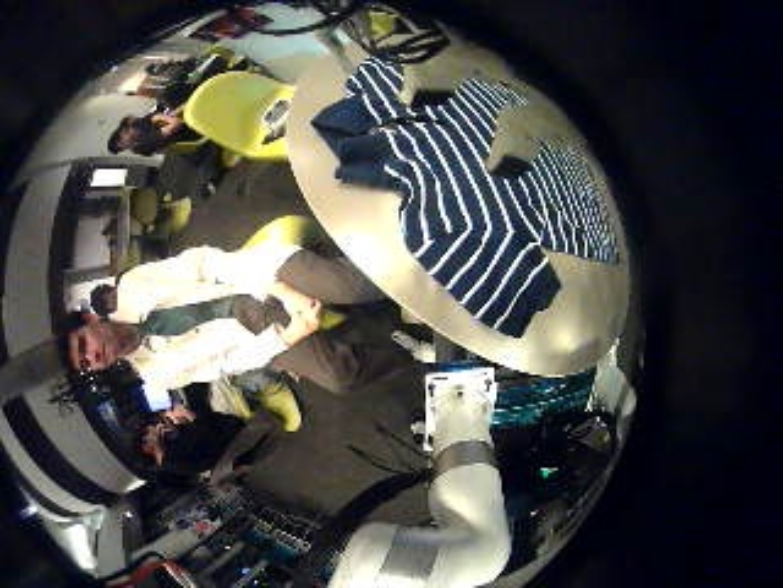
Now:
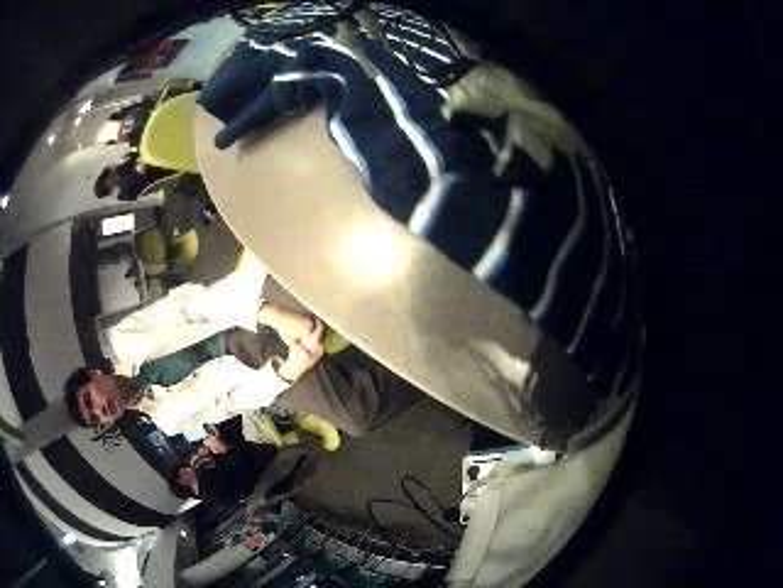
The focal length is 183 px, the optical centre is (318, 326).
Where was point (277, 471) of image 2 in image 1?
[243, 444]
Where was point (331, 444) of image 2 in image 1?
[292, 425]
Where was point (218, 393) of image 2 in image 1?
[215, 351]
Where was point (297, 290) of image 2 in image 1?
[362, 264]
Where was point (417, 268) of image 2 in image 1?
[415, 266]
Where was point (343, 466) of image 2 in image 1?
[299, 450]
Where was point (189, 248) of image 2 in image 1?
[179, 216]
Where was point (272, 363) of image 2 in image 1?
[275, 328]
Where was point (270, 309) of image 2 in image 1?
[280, 284]
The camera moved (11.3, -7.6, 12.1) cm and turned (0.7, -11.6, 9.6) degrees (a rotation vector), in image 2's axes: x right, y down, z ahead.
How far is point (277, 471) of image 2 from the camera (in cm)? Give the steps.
Match in image 1: (243, 444)
Lens distortion: too large to triangulate
Depth ≈ 84.3 cm
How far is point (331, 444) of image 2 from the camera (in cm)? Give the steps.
Match in image 1: (292, 425)
Lens distortion: too large to triangulate
Depth ≈ 126.0 cm
